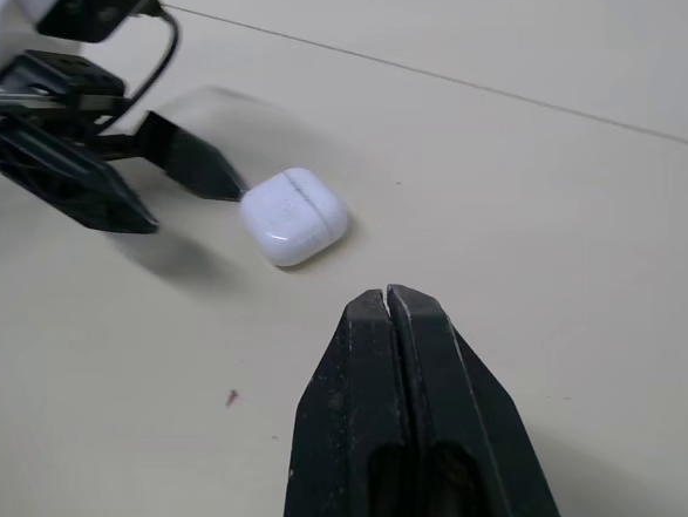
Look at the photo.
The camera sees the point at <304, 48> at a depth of 34.9 cm.
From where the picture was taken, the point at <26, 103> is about 19.4 cm away.
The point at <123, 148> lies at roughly 26.2 cm from the camera.
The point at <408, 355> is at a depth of 7.1 cm.
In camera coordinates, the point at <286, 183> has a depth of 21.8 cm.
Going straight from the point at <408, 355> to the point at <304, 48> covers 33.2 cm.
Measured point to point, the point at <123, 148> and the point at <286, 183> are 11.2 cm apart.
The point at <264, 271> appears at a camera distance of 22.7 cm.
